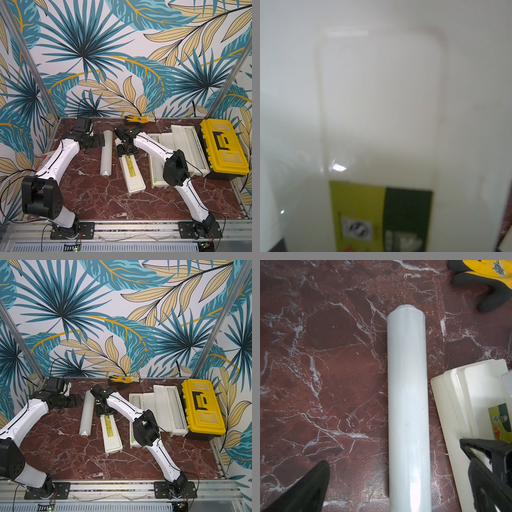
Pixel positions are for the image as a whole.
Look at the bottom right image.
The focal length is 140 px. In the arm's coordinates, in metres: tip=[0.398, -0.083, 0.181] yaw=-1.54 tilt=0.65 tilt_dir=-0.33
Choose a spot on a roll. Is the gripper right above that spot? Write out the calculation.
Roll: pixel (407, 413)
Going straight down, the gripper lands at: (374, 428)
Error right in the image ≈ 0.043 m
Error up in the image ≈ 0.028 m
Image right, in the arm's axes = (cos(yaw), sin(yaw)) = (cos(-1.54), sin(-1.54)) = (0.031, -1.000)
Image up, in the arm's axes = (-sin(yaw), cos(yaw)) = (1.000, 0.031)
Move = error right × image right + error up × image up = 0.043 × (0.031, -1.000) + 0.028 × (1.000, 0.031) = (0.029, -0.042) m
New position = tip + move = (0.398, -0.083) + (0.029, -0.042) = (0.427, -0.125) m
Length of the move = √(0.029² + (-0.042)²) = 0.051 m
Lined up (within 0.02 m)? 0.051 ≥ 0.02, so no
